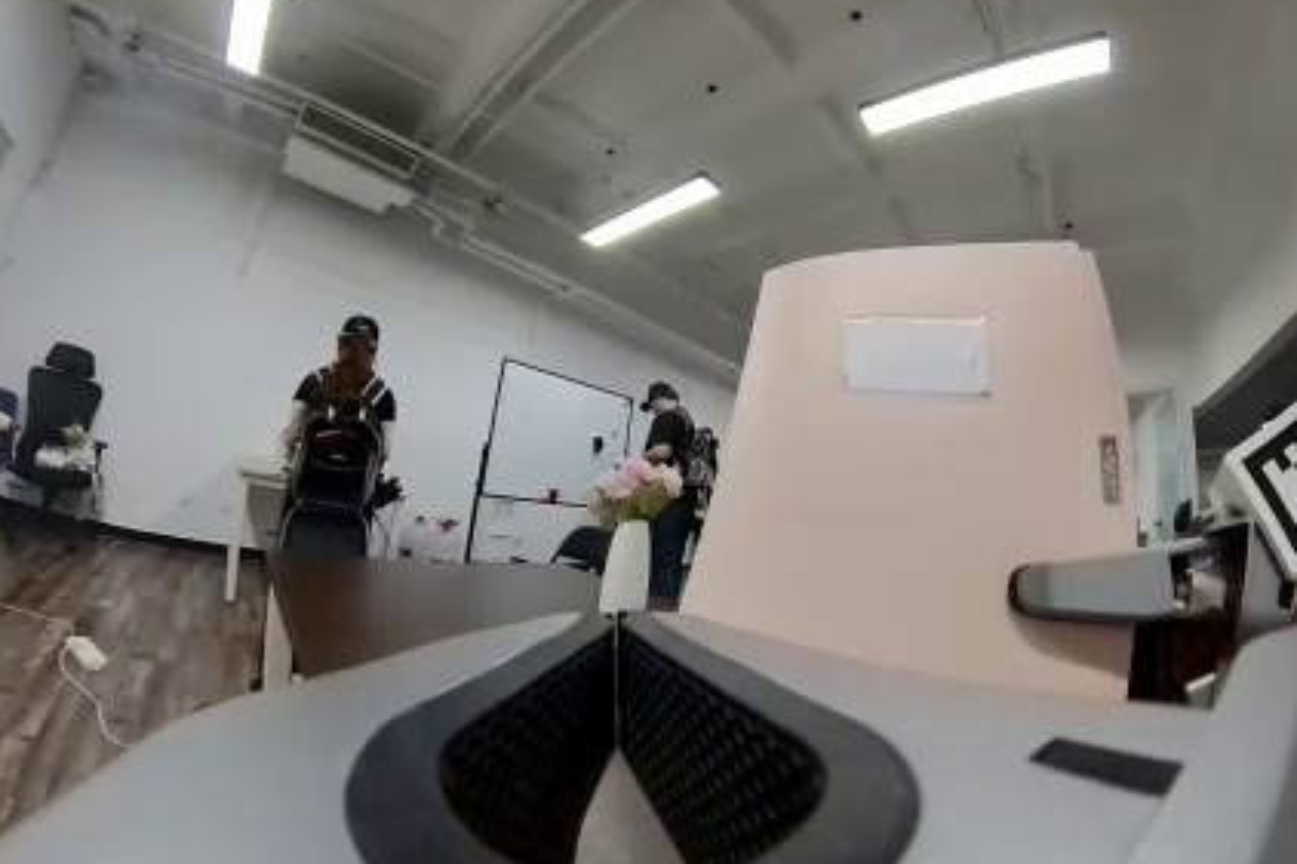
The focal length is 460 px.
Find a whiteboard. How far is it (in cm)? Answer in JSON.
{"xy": [545, 425], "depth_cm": 318.0}
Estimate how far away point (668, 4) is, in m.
2.308
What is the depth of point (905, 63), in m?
2.356
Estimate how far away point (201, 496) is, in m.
2.623
